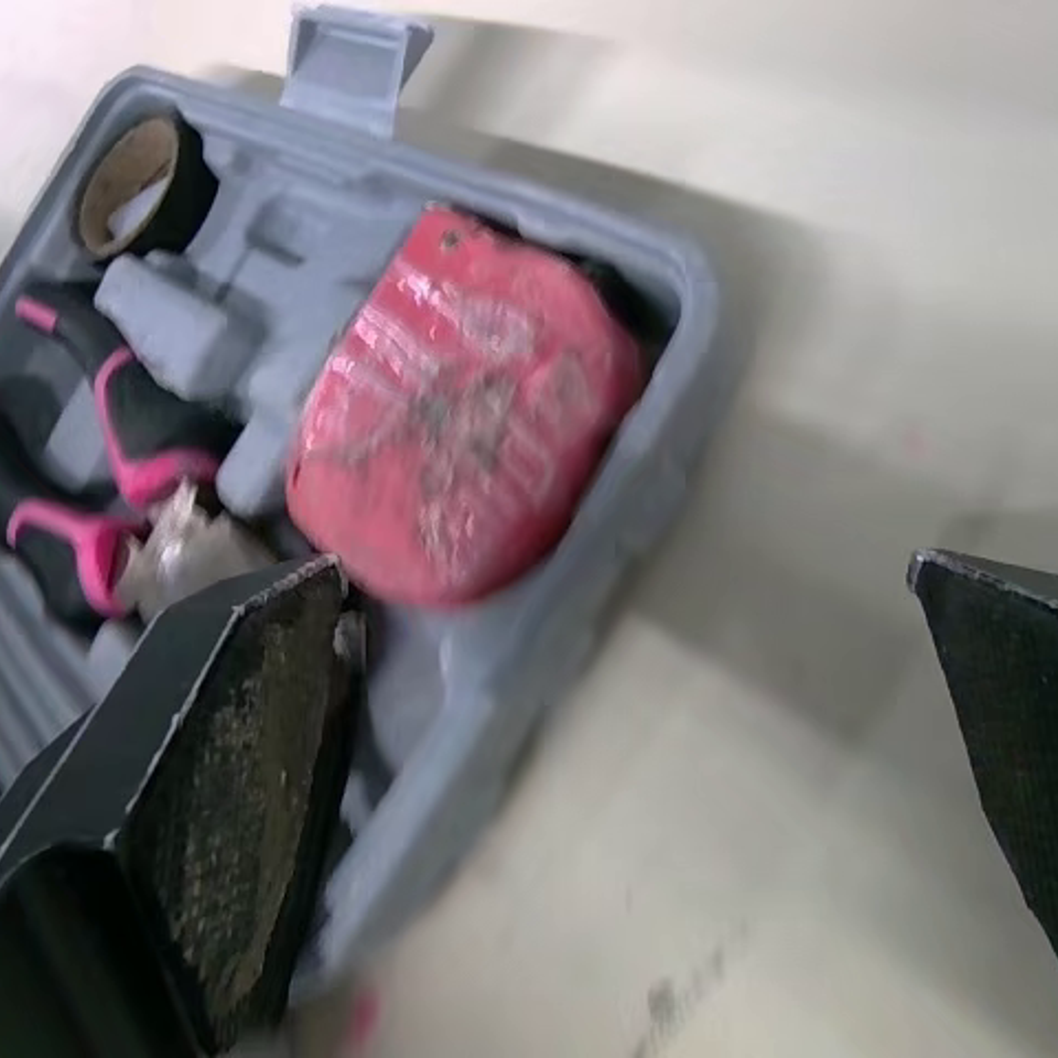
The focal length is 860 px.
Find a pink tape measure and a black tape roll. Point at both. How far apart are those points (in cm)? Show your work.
Pink tape measure: pixel (468, 408), depth ≈ 12.7 cm
Black tape roll: pixel (131, 184), depth ≈ 20.6 cm
Difference across the image ≈ 11.0 cm
Depth difference = 20.6 − 12.7 = 7.9 cm
Total distance = √(difference across the image² + depth difference²) = √(11.0² + 7.9²) = 13.5 cm
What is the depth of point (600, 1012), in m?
0.110
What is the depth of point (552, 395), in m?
0.118
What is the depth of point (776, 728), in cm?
10.6
